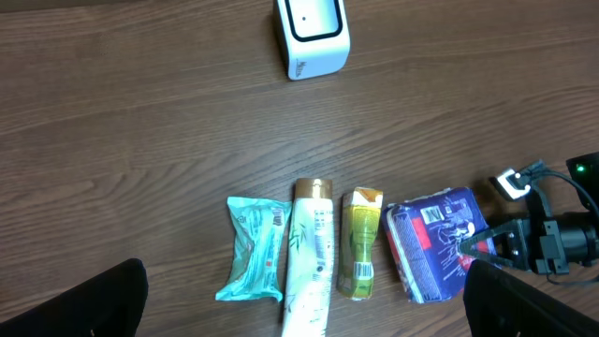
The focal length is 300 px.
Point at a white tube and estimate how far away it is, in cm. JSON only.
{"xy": [311, 253], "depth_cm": 37.0}
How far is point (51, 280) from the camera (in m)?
0.361
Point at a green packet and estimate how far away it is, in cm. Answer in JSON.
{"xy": [258, 214], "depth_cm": 38.4}
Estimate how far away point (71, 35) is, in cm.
42.4
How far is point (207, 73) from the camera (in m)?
0.441
